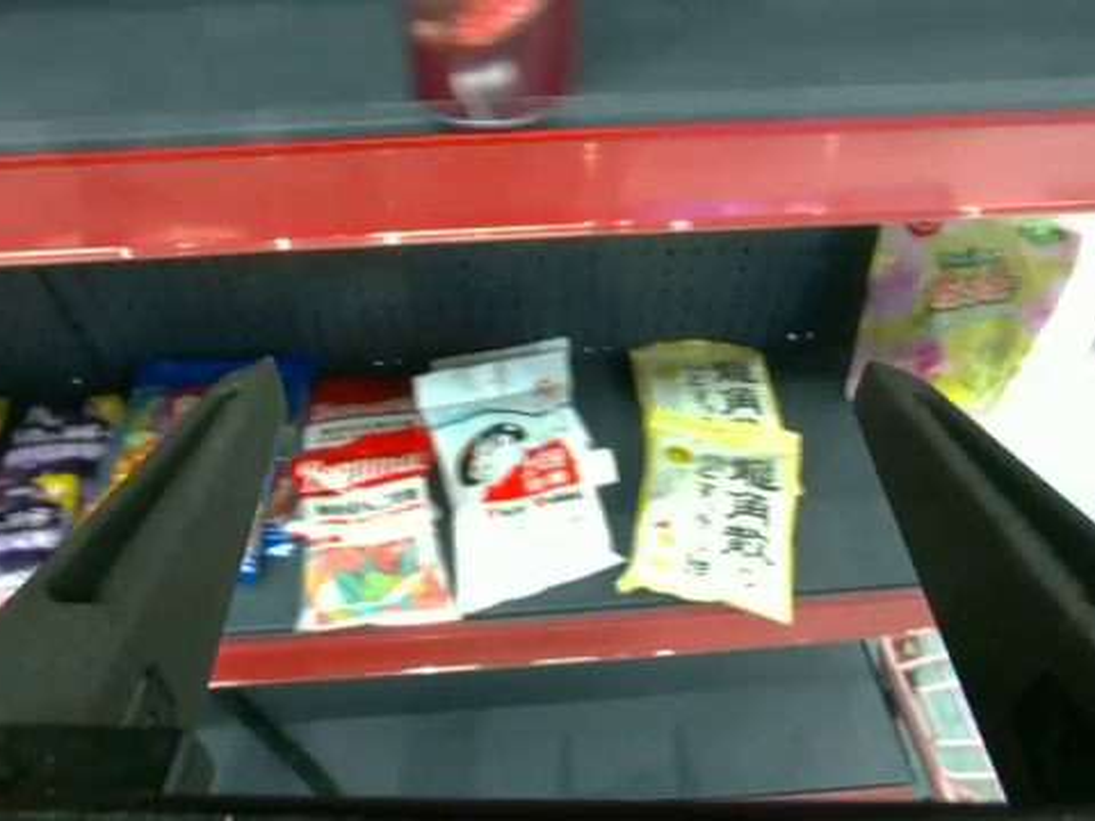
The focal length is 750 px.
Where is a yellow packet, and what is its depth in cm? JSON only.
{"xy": [722, 468], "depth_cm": 66.8}
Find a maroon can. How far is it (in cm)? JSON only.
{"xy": [493, 55], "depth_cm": 26.7}
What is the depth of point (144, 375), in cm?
73.2
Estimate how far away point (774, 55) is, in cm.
31.7
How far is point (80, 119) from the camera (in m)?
0.292
